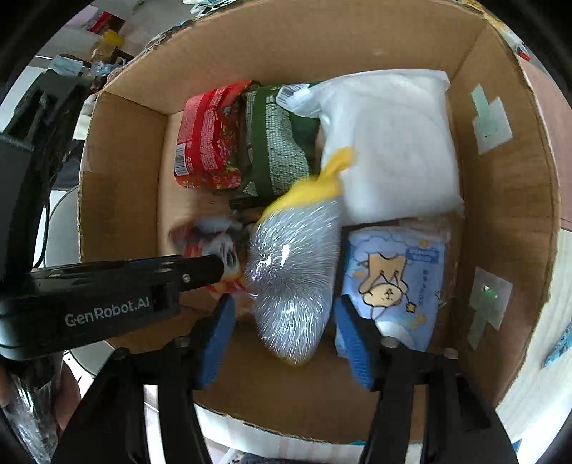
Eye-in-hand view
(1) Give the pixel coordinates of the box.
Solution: (118,171)
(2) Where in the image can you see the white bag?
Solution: (390,143)
